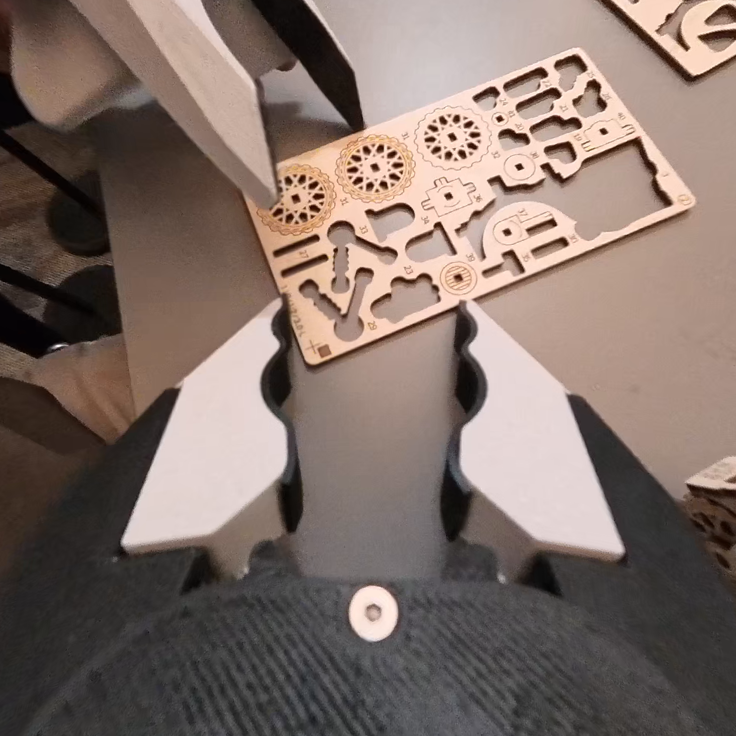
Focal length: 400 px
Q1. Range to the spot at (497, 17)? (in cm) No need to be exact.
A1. 18 cm

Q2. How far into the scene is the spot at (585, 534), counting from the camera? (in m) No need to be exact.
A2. 0.06 m

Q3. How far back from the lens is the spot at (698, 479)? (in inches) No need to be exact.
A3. 4 in

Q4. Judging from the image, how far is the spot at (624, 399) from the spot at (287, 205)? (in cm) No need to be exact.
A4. 15 cm

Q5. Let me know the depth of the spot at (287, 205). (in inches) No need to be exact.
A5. 7 in

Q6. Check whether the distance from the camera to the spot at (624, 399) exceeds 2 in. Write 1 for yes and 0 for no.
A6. 1

